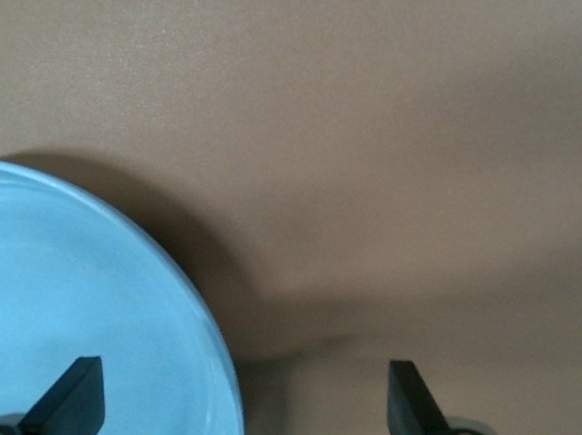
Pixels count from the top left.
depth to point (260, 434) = 210 mm
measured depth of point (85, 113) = 182 mm
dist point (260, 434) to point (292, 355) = 42 mm
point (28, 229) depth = 194 mm
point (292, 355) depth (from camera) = 197 mm
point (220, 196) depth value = 183 mm
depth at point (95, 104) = 181 mm
